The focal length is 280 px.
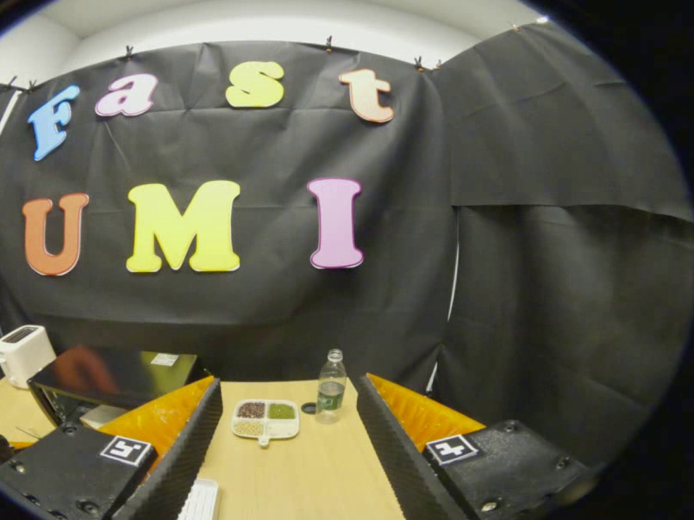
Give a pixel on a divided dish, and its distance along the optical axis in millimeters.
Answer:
(265,418), 534 millimeters

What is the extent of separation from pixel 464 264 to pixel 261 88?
980mm

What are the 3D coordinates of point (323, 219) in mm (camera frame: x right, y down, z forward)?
(-67, -137, 827)

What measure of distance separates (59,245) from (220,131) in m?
0.682

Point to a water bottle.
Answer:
[330, 386]

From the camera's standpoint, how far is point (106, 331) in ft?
1.915

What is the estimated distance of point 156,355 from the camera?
0.472 m

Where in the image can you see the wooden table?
[299, 492]

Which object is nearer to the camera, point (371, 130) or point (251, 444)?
point (251, 444)

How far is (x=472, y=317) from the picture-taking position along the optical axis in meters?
0.873

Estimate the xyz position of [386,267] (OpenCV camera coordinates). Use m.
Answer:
(0.132, 0.026, 0.910)

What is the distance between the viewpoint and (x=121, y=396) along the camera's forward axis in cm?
29.4

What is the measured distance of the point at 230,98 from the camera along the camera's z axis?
0.706 meters

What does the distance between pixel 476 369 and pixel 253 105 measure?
1233 mm

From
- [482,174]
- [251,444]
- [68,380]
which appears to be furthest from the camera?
[482,174]

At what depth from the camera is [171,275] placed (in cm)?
69.5

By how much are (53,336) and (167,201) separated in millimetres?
697

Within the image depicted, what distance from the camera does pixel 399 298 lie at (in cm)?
92.7

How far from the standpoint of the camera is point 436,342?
39.07 inches

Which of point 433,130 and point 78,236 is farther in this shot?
point 433,130
